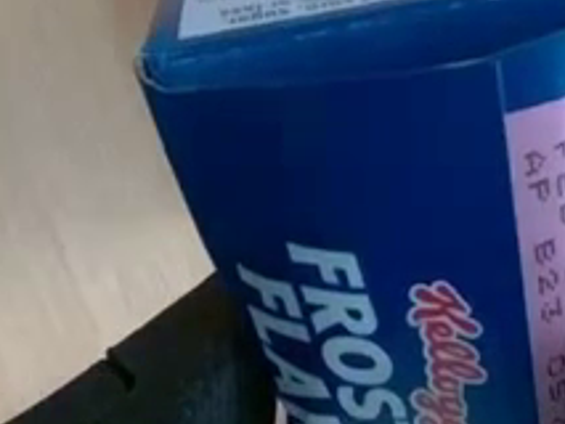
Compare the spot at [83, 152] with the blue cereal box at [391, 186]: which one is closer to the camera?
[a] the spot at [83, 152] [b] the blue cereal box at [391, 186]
b
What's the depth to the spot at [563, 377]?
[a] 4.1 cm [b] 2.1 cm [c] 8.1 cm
c
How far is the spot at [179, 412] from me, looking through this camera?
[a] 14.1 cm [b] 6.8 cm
b
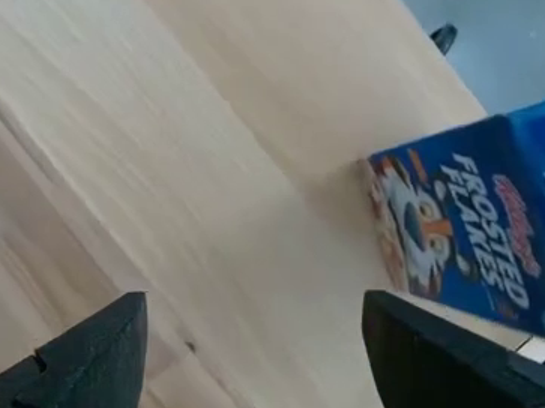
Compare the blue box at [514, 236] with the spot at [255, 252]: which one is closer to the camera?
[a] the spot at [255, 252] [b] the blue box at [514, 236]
b
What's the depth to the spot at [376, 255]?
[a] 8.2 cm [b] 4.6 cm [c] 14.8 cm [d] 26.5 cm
d
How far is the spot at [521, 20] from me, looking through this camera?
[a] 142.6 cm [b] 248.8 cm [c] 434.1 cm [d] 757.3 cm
a
